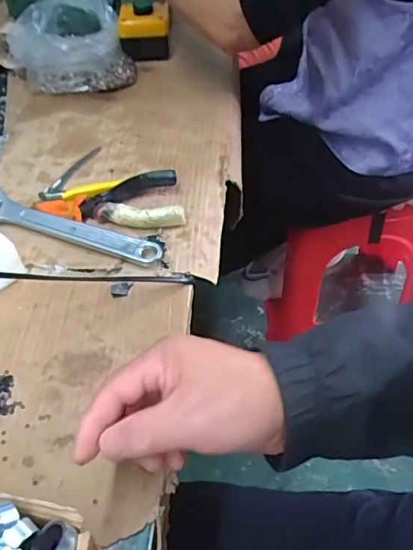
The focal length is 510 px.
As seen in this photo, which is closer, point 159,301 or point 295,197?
point 159,301

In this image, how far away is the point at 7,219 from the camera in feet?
1.71

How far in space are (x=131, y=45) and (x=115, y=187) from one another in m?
0.31

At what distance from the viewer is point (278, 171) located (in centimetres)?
79.4

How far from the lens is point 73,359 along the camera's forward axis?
1.376 ft

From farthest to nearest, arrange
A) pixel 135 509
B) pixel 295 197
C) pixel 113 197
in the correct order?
pixel 295 197 → pixel 113 197 → pixel 135 509

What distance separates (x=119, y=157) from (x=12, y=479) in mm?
385

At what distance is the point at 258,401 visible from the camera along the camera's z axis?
0.29m

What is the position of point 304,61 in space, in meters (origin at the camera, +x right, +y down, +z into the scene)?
(0.155, -0.338, 0.847)

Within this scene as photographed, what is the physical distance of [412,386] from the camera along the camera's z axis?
1.001 ft

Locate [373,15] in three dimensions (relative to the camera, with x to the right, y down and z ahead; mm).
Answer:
(209, -325, 677)

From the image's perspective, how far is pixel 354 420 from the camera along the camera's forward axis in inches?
11.74

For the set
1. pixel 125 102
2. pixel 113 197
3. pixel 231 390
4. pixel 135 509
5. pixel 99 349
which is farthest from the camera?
pixel 125 102

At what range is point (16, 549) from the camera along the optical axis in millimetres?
250

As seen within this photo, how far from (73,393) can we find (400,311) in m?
0.25

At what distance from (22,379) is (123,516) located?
14.3cm

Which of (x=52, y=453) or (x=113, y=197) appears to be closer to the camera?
(x=52, y=453)

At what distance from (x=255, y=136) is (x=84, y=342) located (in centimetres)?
46.8

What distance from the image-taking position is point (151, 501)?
340mm

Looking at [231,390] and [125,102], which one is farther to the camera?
[125,102]

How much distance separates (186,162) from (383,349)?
1.181 ft

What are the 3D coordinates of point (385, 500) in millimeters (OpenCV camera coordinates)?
(173, 218, 481)

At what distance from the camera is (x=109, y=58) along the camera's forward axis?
723 millimetres
